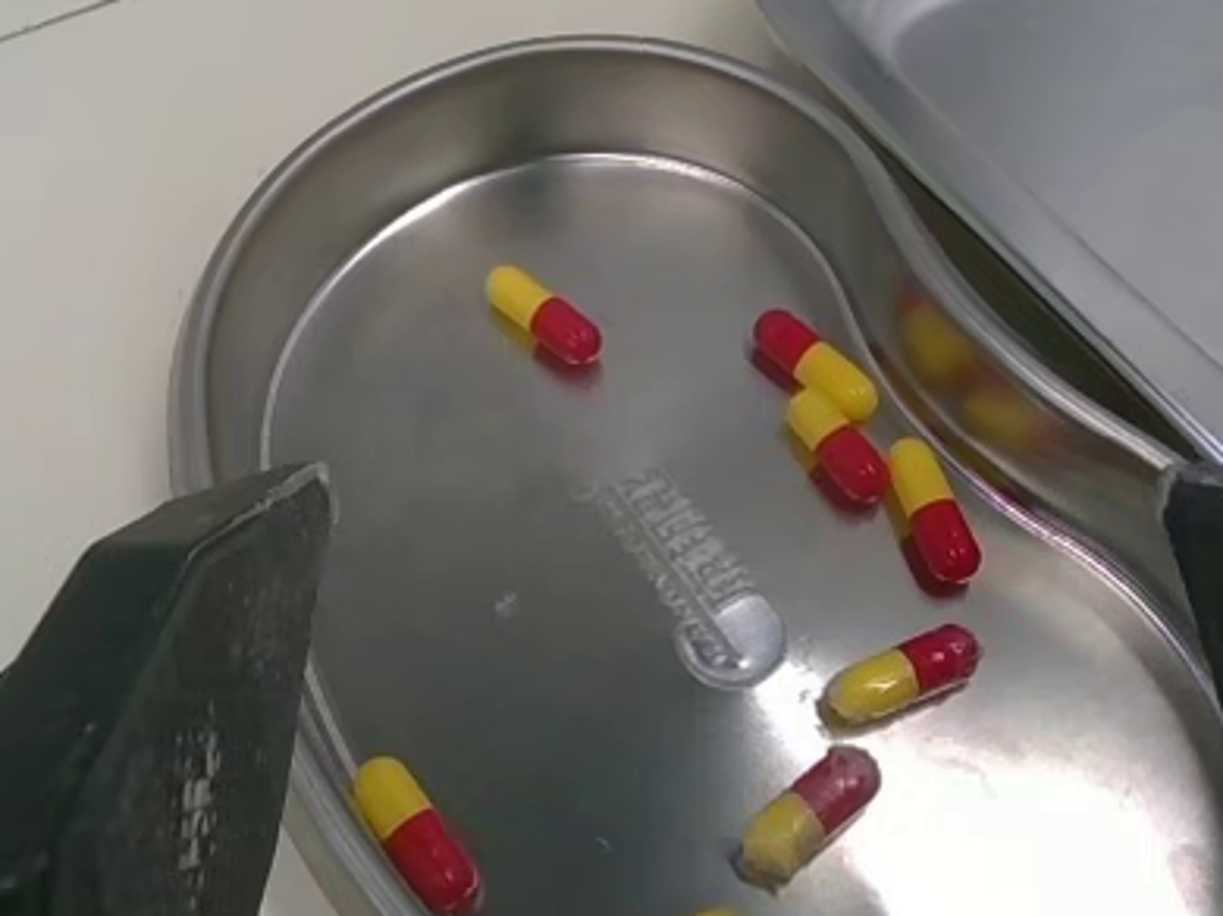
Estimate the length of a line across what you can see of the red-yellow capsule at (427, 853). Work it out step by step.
True size ≈ 2.1 cm
Edge pixels: (365, 767), (470, 912)
Size in the image = √((470 - 365)² + (912 - 767)²) = 179 px
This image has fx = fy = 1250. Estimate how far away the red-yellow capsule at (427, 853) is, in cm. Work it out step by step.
Depth = focal length · true size / size in the image = 1250 · 2.1 / 179 = 14.7 cm
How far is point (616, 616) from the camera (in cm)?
16.8
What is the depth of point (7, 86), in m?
0.233
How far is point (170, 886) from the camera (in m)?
0.067
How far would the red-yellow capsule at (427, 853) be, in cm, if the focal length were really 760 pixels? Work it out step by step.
Depth = focal length · true size / size in the image = 760 · 2.1 / 179 = 8.9 cm
